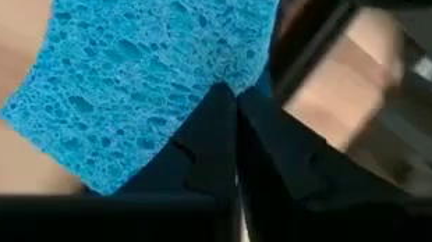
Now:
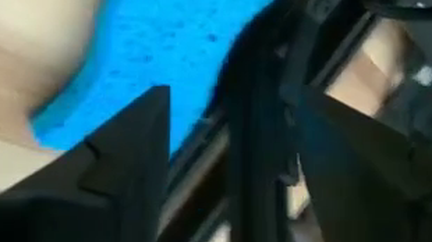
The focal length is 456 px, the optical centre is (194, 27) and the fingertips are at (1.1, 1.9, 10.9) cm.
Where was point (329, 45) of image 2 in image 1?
[301, 38]
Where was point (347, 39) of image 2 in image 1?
[321, 32]
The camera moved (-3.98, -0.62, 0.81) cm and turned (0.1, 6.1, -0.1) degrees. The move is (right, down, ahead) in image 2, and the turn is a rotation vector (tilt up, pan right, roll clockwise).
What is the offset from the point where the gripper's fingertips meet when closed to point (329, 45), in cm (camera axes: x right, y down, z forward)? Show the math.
Same point in image 1: (301, 38)
Lens distortion: small
Without the rotation = (301, 38) rotated by (-0.1, -6.1, 0.1) degrees = (251, 39)
Disparity in x = 251 - 329 = -78 px
Pixels from centre = 251 - 194 = 57 px
Depth = (focal length * move right - pixels from centre * move ahead) / disparity = (456 * (-3.98) - 57 * 0.81) / (-78) = (-1814.88 - 46.17) / (-78) = -1861.05 / (-78) = 23.9 cm
Right of the camera = (x - centre x) * depth / focal length = (329 - 194) * 23.9 / 456 = 7.1 cm
Down from the camera = (y - centre y) * depth / focal length = (45 - 27) * 23.9 / 456 = 0.9 cm
From the fingertips = (right, down, depth) - fingertips = (7.1, 0.9, 23.9) - (1.1, 1.9, 10.9) = (6.0, -1.0, 13.0) cm
Would the fingertips close on that exact spot? no
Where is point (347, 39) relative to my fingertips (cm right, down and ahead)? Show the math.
Same point in image 1: (321, 32)
Lens distortion: small
Without the rotation = (321, 32) rotated by (-0.1, -6.1, 0.1) degrees = (270, 33)
Disparity in x = 270 - 347 = -77 px
Pixels from centre = 270 - 194 = 76 px
Depth = (focal length * move right - pixels from centre * move ahead) / disparity = (456 * (-3.98) - 76 * 0.81) / (-77) = (-1814.88 - 61.56) / (-77) = -1876.44 / (-77) = 24.4 cm
Right of the camera = (x - centre x) * depth / focal length = (347 - 194) * 24.4 / 456 = 8.2 cm
Down from the camera = (y - centre y) * depth / focal length = (39 - 27) * 24.4 / 456 = 0.6 cm
From the fingertips = (right, down, depth) - fingertips = (8.2, 0.6, 24.4) - (1.1, 1.9, 10.9) = (7.1, -1.3, 13.5) cm
Would the fingertips close on that exact spot? no
